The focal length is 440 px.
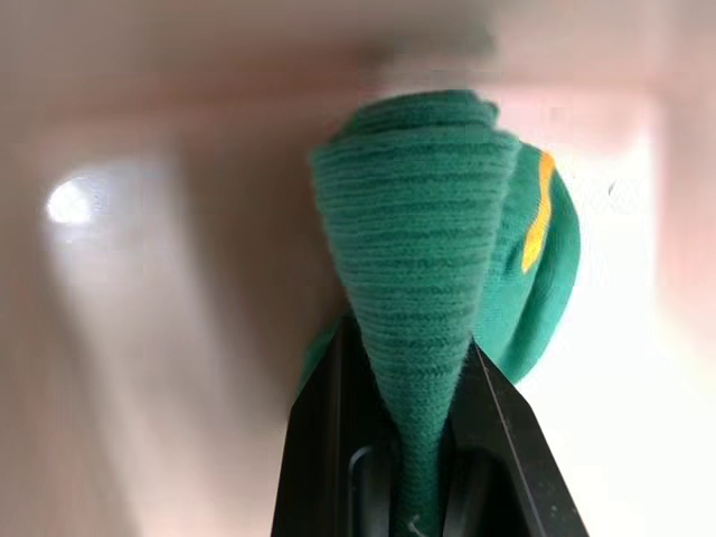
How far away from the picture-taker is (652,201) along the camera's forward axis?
0.166m

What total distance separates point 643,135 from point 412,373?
5.82 inches

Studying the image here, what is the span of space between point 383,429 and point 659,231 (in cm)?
16.8

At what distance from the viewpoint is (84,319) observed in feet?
0.326

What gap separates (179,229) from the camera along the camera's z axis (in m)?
0.101

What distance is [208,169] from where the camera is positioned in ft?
0.328

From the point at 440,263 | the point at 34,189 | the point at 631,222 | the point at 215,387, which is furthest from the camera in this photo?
the point at 631,222

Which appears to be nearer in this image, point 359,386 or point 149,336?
point 359,386

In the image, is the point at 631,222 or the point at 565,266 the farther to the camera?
the point at 631,222

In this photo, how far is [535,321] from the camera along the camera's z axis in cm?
12.3

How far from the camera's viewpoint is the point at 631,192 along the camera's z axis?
0.523ft

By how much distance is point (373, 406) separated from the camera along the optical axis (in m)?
0.062

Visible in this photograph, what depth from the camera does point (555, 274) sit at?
4.85 inches

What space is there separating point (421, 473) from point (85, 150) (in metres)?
0.091

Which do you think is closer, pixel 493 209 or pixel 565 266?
pixel 493 209

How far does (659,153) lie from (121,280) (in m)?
0.183

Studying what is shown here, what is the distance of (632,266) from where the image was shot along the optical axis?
17.0cm

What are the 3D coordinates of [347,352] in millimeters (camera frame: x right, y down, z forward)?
(-2, 14, 72)

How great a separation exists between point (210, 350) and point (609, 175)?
141mm

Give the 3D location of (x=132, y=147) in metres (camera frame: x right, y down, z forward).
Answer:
(-0.049, -0.027, 0.095)

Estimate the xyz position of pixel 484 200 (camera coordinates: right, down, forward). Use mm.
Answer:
(17, -9, 56)

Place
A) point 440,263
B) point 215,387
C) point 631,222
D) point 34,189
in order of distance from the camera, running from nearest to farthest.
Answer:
point 440,263 < point 34,189 < point 215,387 < point 631,222

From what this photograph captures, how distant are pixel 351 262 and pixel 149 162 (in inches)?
2.47
